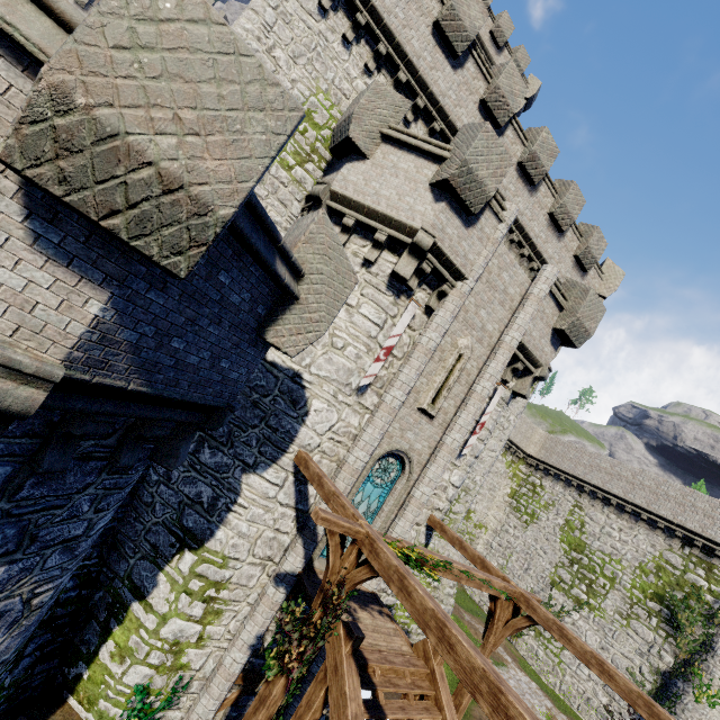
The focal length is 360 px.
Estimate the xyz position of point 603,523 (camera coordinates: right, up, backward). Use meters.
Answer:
(18.49, -12.43, -27.33)

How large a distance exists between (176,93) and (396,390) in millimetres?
8291

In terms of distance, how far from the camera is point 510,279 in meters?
12.0

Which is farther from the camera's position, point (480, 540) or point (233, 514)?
point (480, 540)

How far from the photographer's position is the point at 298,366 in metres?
9.73

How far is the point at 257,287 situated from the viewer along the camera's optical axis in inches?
200

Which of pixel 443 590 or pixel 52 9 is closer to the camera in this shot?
pixel 52 9

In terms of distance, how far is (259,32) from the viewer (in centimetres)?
1018

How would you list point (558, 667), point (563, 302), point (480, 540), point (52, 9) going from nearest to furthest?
point (52, 9) < point (563, 302) < point (558, 667) < point (480, 540)

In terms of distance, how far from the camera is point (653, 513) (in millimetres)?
25219

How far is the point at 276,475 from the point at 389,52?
539 inches

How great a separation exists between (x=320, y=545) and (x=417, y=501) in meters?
3.24

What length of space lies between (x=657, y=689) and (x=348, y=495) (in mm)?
26165

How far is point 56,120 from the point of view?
241 centimetres

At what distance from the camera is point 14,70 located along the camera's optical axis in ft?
8.76

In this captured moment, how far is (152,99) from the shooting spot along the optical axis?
257cm

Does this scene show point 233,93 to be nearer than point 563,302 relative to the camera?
Yes

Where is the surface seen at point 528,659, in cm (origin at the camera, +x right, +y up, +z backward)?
(1229, -2191, -2631)

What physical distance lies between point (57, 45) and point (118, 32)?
0.72 metres

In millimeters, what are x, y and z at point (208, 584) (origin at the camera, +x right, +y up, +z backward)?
(-3766, -5587, -8961)

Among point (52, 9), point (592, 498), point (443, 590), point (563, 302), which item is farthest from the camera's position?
point (592, 498)

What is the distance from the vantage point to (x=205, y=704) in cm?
900

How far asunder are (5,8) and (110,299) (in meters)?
2.06
